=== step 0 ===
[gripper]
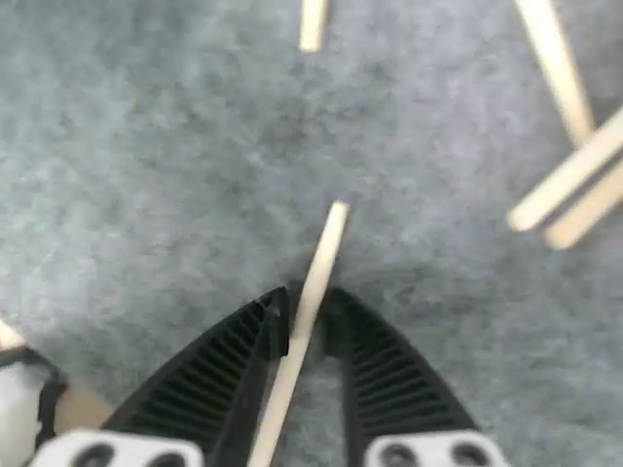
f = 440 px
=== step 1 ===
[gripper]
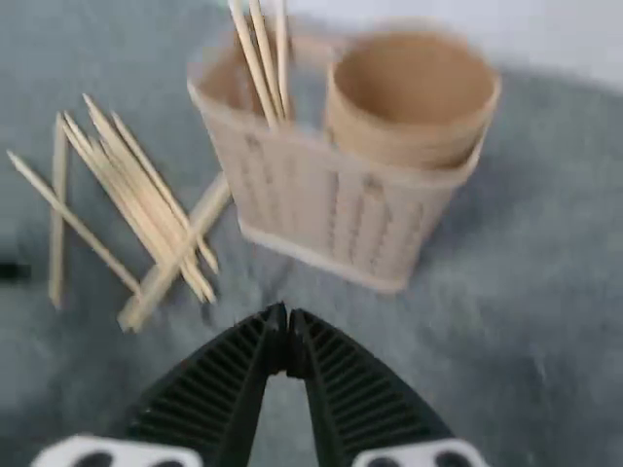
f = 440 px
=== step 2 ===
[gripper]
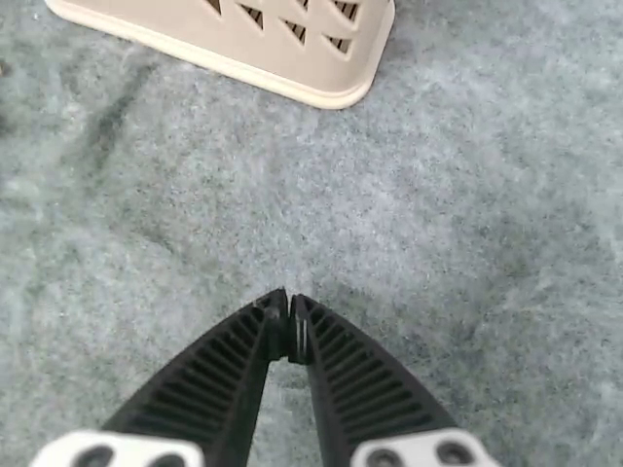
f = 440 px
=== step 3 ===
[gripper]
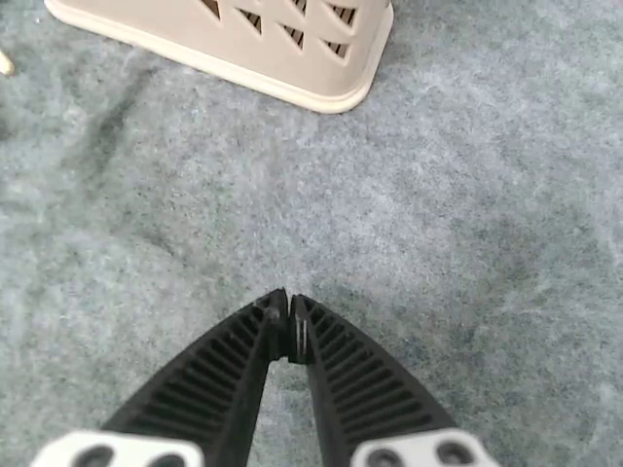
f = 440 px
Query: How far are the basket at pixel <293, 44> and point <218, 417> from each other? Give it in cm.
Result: approx. 12.7 cm
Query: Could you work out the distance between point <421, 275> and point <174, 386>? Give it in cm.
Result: approx. 10.5 cm
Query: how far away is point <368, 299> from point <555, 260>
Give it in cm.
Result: approx. 7.6 cm
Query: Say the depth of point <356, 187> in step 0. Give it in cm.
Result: approx. 11.4 cm
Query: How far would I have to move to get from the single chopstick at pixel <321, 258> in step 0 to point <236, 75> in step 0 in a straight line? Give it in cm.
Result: approx. 5.1 cm
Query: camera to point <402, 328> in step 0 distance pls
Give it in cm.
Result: approx. 12.1 cm
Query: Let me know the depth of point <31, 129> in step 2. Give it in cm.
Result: approx. 16.7 cm
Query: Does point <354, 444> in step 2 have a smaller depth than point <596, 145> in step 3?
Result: yes
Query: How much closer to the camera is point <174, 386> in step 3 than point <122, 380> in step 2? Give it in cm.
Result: 5.7 cm
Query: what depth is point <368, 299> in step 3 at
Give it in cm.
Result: approx. 16.1 cm
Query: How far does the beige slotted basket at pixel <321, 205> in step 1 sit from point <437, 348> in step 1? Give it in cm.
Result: approx. 13.7 cm
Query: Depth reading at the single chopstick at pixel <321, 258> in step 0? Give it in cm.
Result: approx. 11.7 cm
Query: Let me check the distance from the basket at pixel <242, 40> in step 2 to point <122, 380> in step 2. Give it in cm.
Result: approx. 12.7 cm
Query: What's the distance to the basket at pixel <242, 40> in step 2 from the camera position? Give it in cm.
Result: approx. 16.4 cm
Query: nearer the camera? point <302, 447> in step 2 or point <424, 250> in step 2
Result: point <302, 447> in step 2
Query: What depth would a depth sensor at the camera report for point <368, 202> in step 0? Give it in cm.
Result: approx. 11.4 cm
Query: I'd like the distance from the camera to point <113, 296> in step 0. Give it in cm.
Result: approx. 12.6 cm
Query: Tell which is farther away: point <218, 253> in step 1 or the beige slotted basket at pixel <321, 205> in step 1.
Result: point <218, 253> in step 1
